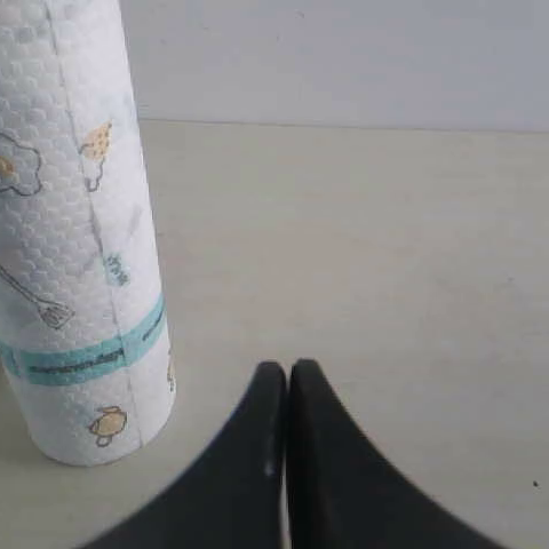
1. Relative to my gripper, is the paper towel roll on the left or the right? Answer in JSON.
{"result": "left"}
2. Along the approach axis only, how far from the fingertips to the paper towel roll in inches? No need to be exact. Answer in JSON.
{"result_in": 4}
